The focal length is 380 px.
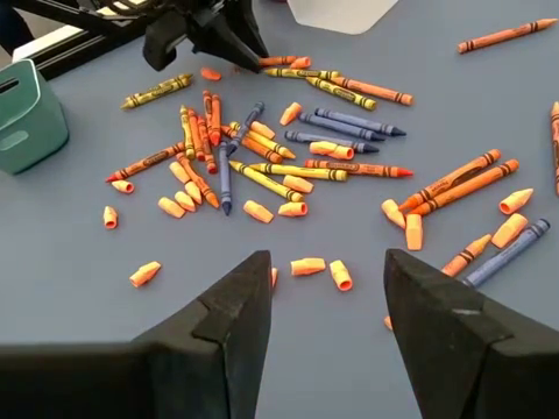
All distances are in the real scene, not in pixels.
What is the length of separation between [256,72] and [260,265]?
0.396 m

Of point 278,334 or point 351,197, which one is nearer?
point 278,334

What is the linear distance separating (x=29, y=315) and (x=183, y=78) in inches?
12.11

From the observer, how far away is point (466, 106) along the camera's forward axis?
326 millimetres

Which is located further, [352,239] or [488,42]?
[488,42]

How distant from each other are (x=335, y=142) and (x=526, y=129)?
0.505ft

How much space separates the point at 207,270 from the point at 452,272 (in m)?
0.181

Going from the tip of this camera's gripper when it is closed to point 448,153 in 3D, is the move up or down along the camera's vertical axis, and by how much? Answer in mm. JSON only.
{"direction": "up", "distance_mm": 64}

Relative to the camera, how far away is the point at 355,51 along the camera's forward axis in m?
0.417

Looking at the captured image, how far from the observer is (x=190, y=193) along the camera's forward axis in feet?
1.148

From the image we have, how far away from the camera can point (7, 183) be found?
1.530 ft

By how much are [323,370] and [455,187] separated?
16.0cm

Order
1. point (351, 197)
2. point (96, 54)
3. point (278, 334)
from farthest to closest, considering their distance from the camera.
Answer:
point (96, 54) → point (351, 197) → point (278, 334)

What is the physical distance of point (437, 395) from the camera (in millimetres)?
77

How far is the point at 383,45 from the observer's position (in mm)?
410

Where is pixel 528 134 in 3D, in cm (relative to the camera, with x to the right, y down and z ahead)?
(19.7, -6.0, 29.0)

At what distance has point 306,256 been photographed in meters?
0.286

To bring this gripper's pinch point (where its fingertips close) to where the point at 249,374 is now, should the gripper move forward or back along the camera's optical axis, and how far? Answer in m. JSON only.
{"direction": "back", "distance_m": 0.032}

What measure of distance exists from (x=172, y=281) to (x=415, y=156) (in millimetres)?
223

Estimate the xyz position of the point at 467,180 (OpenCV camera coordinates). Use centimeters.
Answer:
(14.2, -2.2, 28.0)

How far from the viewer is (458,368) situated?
2.70 inches

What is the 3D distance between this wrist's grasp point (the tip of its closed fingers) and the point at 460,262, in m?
0.170

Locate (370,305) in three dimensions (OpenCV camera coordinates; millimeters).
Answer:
(61, 64, 250)

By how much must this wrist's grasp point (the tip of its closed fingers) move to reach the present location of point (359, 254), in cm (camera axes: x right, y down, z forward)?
(4.4, 1.4, 16.6)

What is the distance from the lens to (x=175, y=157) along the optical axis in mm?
399

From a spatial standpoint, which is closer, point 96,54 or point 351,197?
point 351,197

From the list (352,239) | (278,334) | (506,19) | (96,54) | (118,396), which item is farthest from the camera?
(96,54)
